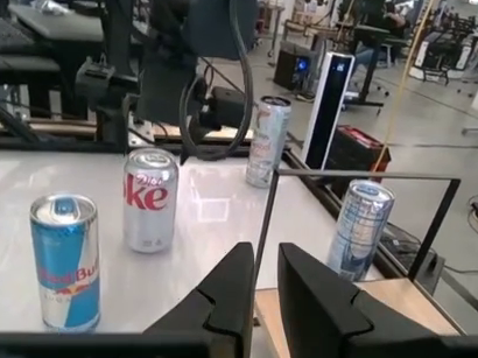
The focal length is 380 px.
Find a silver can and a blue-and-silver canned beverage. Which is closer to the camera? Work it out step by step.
Silver can: at (152, 173), depth ≈ 42.9 cm
Blue-and-silver canned beverage: at (61, 211), depth ≈ 30.8 cm
Comparison: 30.8 < 42.9
Answer: blue-and-silver canned beverage
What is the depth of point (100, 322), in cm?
38.2
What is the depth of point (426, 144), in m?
3.93
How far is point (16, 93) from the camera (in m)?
1.06
